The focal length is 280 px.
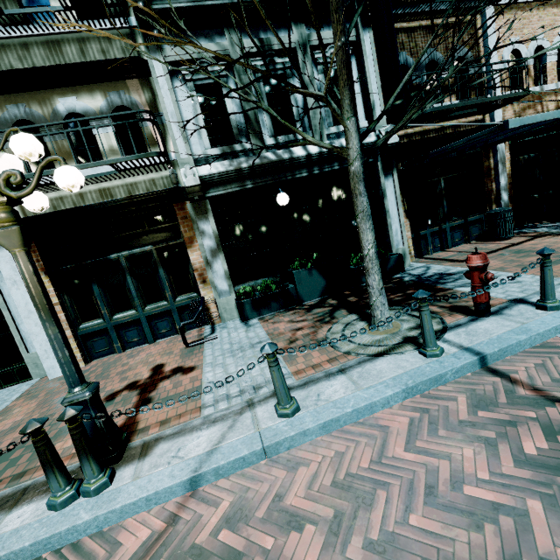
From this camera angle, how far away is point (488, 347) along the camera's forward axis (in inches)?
135

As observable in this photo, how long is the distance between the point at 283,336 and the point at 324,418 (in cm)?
252

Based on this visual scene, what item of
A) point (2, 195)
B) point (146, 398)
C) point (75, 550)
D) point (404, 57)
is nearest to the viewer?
point (75, 550)

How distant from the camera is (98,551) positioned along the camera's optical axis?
229cm

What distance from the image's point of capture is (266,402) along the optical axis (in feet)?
11.3

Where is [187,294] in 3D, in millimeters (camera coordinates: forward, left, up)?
(7066, 2330, -364)

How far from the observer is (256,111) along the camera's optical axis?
21.7 feet

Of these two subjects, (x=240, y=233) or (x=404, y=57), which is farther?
(x=404, y=57)

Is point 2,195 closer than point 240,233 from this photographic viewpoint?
Yes

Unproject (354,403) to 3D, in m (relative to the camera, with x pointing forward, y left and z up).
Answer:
(3.03, -0.81, -1.34)

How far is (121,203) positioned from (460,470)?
697 centimetres

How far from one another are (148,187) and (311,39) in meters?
5.27

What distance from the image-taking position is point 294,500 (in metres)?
2.31

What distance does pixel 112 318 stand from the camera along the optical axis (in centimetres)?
665

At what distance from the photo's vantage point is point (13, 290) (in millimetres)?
5809

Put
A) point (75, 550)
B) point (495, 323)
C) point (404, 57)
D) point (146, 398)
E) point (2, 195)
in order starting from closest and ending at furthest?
point (75, 550)
point (2, 195)
point (495, 323)
point (146, 398)
point (404, 57)

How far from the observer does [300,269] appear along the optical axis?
269 inches

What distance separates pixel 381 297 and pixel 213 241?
165 inches

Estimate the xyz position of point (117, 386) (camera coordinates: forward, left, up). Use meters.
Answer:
(4.98, 2.89, -1.89)

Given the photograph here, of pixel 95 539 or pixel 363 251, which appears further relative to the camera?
pixel 363 251

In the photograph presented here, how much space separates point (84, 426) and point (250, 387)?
1.89 metres

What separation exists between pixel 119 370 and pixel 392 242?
289 inches

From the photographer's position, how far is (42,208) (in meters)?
3.22
